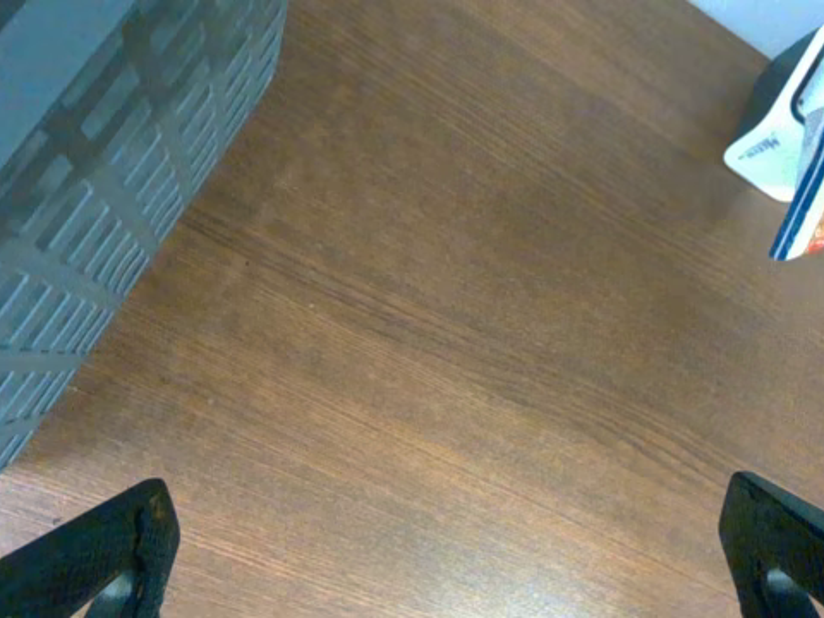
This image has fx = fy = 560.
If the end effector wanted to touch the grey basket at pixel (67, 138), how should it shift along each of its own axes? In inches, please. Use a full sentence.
It's 4.4 in to the left, 1.8 in up and 3.8 in forward.
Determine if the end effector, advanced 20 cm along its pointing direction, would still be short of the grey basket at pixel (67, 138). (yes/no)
no
